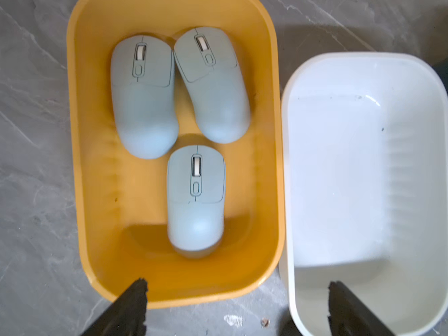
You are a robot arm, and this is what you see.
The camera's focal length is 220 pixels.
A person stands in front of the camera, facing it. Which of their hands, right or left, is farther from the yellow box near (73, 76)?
Left.
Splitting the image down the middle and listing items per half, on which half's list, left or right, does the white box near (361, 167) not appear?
Left.
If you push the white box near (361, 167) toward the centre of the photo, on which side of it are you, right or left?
Right.
